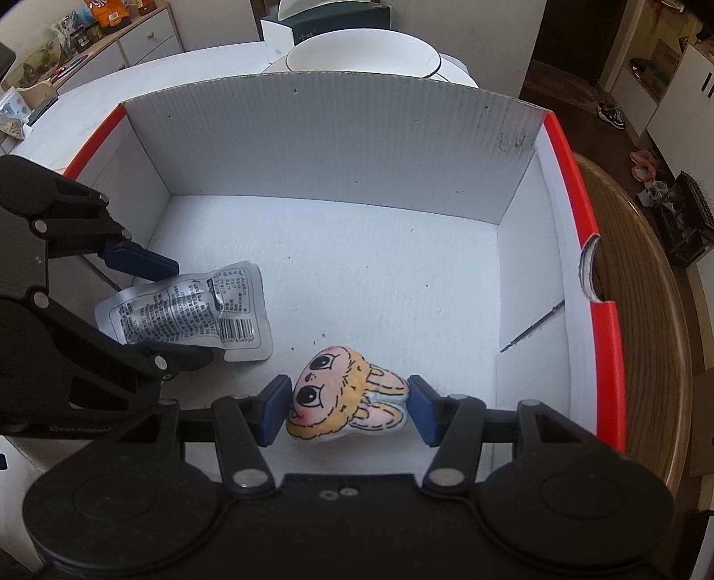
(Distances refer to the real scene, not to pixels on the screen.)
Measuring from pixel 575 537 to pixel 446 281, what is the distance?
189 mm

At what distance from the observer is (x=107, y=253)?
141 mm

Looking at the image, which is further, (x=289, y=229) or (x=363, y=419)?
(x=289, y=229)

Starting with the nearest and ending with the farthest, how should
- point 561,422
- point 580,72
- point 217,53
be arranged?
point 561,422
point 217,53
point 580,72

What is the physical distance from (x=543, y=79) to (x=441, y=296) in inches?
101.18

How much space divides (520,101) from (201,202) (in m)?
0.243

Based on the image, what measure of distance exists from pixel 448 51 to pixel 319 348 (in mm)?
1137

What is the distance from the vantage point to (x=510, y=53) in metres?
0.766

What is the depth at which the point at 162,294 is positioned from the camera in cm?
18.3

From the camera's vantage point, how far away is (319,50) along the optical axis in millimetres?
215

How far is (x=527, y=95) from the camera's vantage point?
1.566 m

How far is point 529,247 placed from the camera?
0.165 m

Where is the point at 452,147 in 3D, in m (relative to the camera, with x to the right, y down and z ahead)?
(0.061, -0.094, 0.176)

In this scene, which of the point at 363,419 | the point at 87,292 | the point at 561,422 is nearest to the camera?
the point at 561,422

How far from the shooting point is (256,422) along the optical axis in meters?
0.096

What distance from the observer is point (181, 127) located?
18.5 cm

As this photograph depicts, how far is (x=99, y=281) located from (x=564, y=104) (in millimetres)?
2497

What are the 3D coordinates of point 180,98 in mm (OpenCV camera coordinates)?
(-109, -133, 163)

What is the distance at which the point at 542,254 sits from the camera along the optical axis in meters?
0.146

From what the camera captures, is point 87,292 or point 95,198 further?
point 87,292

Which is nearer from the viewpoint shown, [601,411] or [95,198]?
[601,411]

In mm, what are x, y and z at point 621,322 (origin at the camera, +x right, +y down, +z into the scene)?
(243, 16, 223)

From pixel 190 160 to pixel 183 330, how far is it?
0.131m
